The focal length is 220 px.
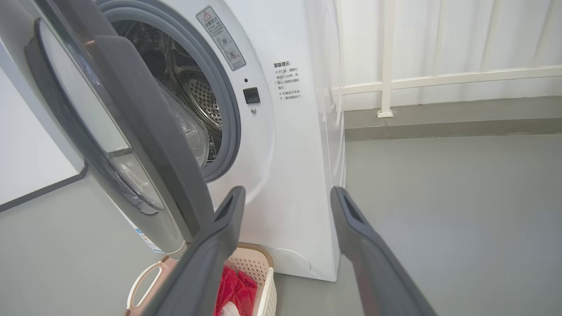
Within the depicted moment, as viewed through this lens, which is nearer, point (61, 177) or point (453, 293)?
point (453, 293)

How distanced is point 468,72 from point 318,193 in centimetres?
96.2

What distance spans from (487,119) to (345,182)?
25.59 inches

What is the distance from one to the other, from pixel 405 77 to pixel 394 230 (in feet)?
2.238

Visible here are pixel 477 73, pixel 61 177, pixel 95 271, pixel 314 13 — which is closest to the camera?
pixel 314 13

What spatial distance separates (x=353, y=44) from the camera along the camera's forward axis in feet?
2.925

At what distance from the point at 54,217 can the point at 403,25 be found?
1.759 m

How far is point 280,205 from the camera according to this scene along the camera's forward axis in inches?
14.85

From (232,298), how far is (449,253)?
1.646ft

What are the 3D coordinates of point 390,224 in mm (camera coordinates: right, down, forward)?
(305, 186, 591)

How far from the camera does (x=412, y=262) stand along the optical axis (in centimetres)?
48.9

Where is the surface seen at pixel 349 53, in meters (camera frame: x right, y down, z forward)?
(0.296, -0.445, 0.912)

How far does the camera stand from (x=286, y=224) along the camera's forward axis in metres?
0.401

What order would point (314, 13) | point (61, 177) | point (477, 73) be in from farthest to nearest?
point (61, 177) → point (477, 73) → point (314, 13)

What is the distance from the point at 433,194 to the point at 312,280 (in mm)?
453

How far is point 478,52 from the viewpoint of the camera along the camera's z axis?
0.804 metres

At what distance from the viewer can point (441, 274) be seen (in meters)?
0.454

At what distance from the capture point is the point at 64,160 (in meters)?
1.191

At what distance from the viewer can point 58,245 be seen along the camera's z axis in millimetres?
781

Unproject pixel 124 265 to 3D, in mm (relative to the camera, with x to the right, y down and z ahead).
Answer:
(-495, 342, 660)

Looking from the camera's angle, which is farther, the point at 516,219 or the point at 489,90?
the point at 489,90

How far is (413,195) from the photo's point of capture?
2.168 feet

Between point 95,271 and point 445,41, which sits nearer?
point 95,271
